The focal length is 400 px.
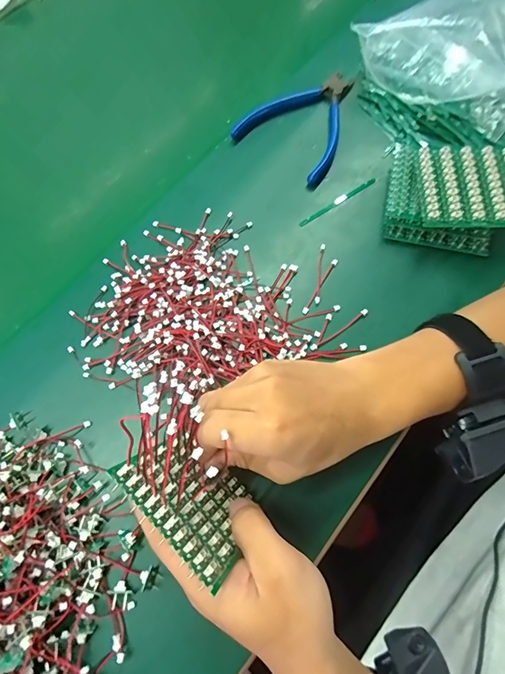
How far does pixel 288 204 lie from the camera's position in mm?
377

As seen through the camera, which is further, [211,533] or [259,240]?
[259,240]

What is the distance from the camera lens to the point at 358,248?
0.350 metres

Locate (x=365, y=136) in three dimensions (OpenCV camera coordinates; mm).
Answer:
(115, -204, 403)

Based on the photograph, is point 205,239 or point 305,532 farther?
point 205,239

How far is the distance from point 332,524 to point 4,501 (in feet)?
0.751

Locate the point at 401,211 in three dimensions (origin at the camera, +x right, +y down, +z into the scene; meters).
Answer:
(0.128, -0.108, 0.340)

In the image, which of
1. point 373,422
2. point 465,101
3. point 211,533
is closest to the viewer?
point 211,533

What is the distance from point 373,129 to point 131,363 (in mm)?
334

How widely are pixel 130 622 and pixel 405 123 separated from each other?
1.585 feet

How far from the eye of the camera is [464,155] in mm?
343

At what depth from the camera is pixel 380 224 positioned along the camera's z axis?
14.10 inches

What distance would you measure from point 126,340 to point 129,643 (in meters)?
0.212

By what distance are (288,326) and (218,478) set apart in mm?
132

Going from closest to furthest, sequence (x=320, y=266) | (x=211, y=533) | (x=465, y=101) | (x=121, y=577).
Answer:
(x=211, y=533) → (x=121, y=577) → (x=320, y=266) → (x=465, y=101)

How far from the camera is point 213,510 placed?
240 mm

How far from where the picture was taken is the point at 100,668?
256 millimetres

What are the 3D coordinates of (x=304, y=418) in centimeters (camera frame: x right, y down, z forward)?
(2.9, 4.5, 21.8)

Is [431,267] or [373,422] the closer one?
[373,422]

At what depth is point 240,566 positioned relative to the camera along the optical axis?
8.66 inches

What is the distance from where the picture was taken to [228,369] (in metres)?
0.312

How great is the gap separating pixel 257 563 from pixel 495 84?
0.472 meters

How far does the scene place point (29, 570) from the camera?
0.259 m
